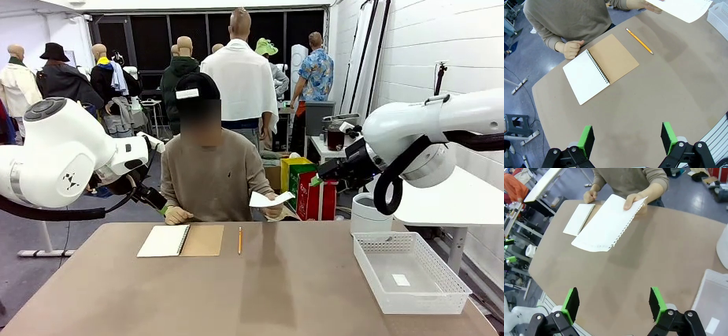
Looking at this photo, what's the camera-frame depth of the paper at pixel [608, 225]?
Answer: approximately 0.332 m
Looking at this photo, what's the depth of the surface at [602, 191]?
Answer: approximately 2.093 m
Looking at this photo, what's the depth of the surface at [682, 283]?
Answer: approximately 0.367 m
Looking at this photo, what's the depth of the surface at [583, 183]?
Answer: approximately 2.485 m
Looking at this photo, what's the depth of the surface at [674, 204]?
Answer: approximately 1.451 m
